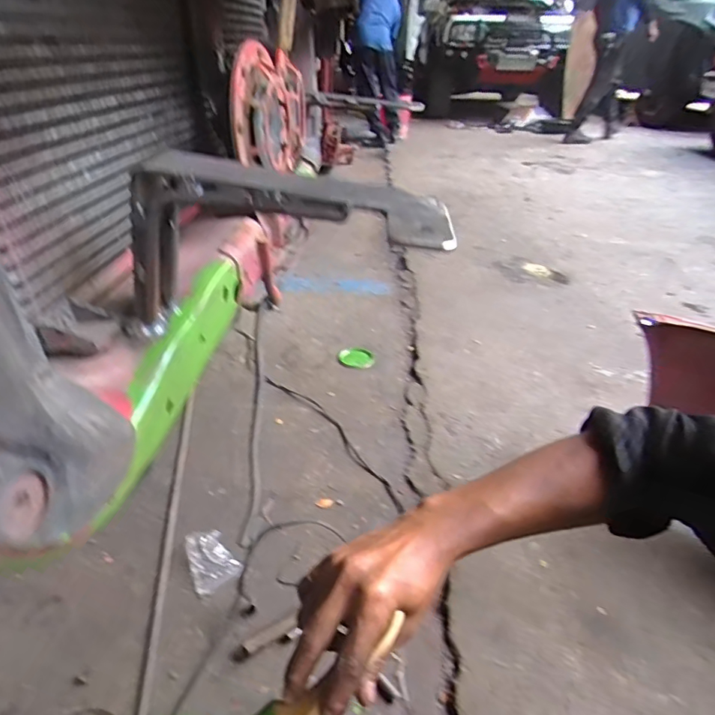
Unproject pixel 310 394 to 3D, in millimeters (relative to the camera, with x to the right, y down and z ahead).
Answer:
(-121, 96, 1272)

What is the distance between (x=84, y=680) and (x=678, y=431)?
0.795m

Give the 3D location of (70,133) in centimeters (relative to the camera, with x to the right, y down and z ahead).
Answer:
(-17.2, -13.4, 29.4)

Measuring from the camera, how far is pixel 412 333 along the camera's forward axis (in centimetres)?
152.5

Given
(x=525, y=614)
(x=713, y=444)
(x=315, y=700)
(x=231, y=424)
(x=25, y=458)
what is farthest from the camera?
(x=231, y=424)

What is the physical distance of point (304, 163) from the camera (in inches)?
32.83

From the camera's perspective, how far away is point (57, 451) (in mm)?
195

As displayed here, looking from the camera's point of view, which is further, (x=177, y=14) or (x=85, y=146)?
(x=177, y=14)

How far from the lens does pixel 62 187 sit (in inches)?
11.41

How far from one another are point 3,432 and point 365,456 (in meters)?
0.933

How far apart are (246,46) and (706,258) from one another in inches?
91.95

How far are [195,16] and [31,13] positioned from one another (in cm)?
22.2

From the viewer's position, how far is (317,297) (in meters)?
1.767

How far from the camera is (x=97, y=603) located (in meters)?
0.778

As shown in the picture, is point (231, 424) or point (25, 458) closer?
point (25, 458)

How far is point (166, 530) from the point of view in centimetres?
89.3

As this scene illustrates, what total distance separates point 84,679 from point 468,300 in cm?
142.0

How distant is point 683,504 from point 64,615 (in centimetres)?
84.9

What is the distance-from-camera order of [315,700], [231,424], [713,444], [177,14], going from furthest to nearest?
[231,424] → [177,14] → [713,444] → [315,700]

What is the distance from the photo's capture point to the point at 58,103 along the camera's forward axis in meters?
0.282

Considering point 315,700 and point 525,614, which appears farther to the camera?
point 525,614

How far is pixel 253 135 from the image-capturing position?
40.1 centimetres

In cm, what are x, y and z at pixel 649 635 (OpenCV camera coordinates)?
(43.7, 41.6, 73.8)
